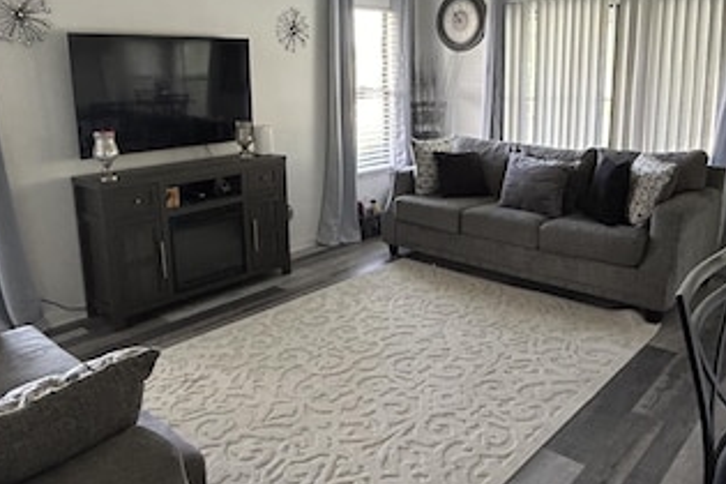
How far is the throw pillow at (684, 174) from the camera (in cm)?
379.9
